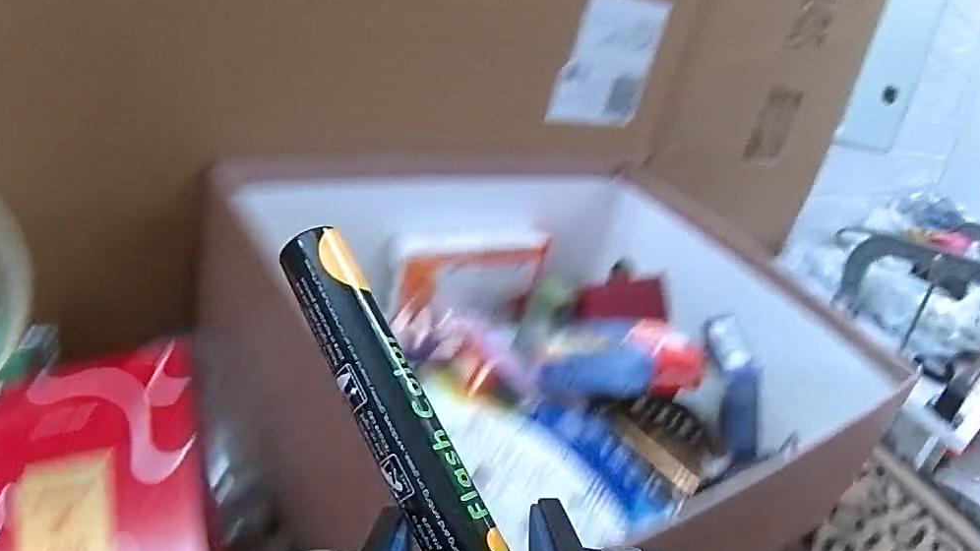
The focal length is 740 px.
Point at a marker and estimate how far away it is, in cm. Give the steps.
Pixel: (427, 478)
Edge pixels: (397, 504), (466, 467)
Size in pixels = sqrt((466 - 397)^2 + (504 - 467)^2) = 78 px
Physical size: about 1.5 cm
Distance = focal length * physical size / size in pixels = 740 * 1.5 / 78 = 14.2 cm
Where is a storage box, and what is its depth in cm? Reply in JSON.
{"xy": [831, 389], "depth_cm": 40.1}
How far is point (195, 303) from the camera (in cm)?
38.8
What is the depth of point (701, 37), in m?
0.484
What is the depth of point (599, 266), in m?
0.550
